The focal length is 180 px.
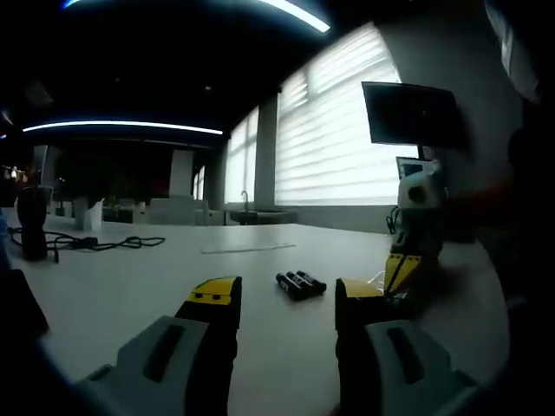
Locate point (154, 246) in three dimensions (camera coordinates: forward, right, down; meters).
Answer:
(0.426, -0.367, 0.135)

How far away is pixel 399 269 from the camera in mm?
165

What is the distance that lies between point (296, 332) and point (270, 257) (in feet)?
0.973

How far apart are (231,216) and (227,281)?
2459 millimetres

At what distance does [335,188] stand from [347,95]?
36.88 inches

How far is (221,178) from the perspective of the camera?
4.898m

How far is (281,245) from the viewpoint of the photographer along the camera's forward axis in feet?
1.913

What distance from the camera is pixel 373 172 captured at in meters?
1.298

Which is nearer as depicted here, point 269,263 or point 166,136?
point 269,263

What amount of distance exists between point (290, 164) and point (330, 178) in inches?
28.20

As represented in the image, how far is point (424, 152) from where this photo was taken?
822 mm

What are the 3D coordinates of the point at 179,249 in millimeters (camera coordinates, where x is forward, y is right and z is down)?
(441, -286, 137)

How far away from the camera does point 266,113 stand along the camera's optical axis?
2.905 m

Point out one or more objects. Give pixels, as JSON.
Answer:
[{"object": "black cable", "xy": [96, 243]}]

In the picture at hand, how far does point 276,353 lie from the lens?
0.114 m

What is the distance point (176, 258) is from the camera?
355 mm

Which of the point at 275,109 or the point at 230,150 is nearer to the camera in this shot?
the point at 275,109

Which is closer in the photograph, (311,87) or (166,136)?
(311,87)
